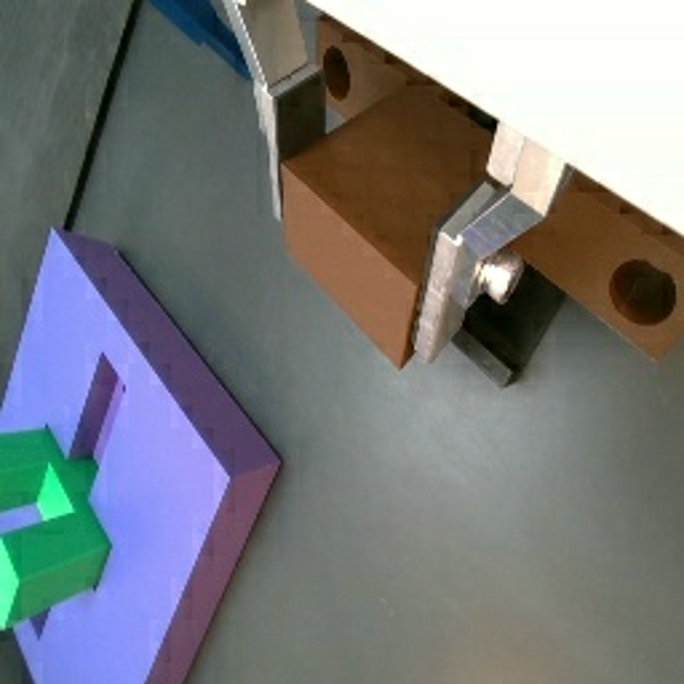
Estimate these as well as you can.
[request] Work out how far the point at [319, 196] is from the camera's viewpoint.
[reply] 14.7 centimeters
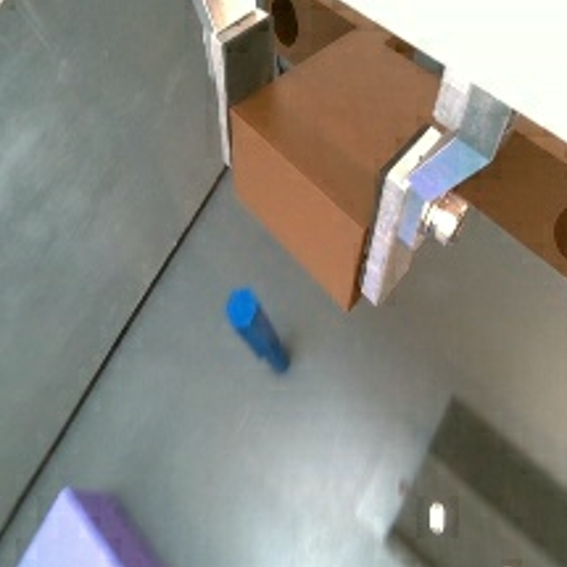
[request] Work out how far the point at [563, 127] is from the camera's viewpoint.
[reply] 6.4 centimeters
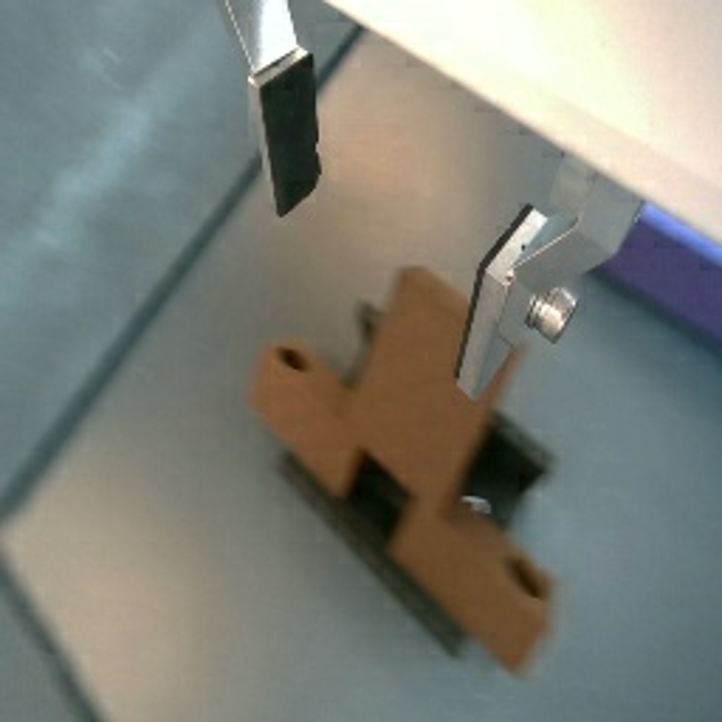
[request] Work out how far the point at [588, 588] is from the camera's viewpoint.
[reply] 24.0 centimeters
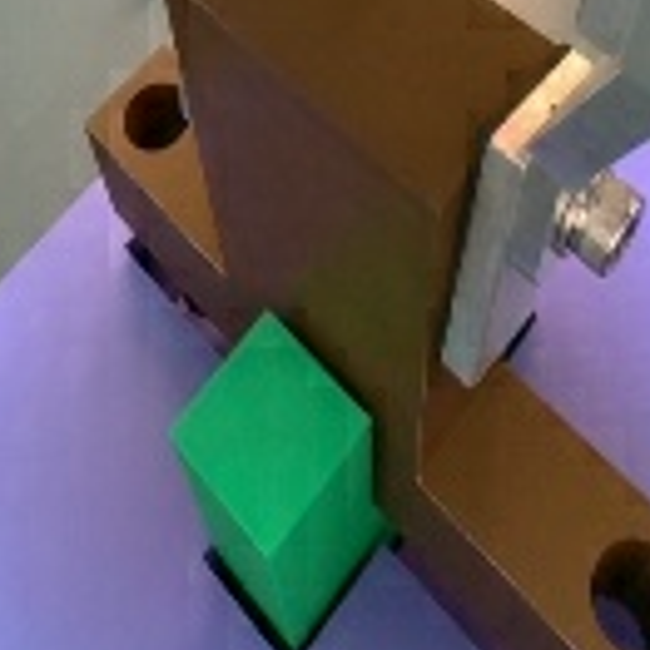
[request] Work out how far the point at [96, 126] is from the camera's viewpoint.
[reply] 22.8 centimeters
